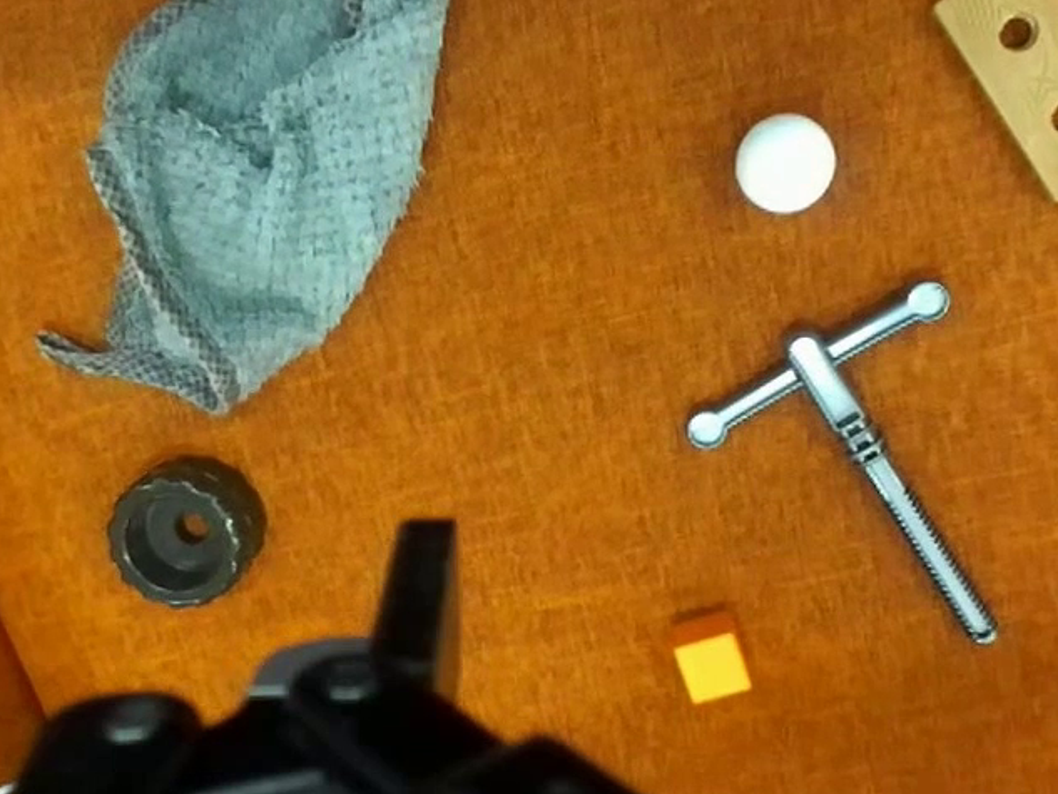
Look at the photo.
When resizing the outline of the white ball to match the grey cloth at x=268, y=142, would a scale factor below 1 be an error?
Yes
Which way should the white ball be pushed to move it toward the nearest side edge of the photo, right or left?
Right
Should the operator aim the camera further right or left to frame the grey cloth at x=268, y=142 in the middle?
Left
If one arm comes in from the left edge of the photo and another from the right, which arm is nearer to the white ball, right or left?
Right
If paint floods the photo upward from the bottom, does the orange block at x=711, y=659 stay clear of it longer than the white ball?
No
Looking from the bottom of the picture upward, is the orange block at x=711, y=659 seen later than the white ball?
No
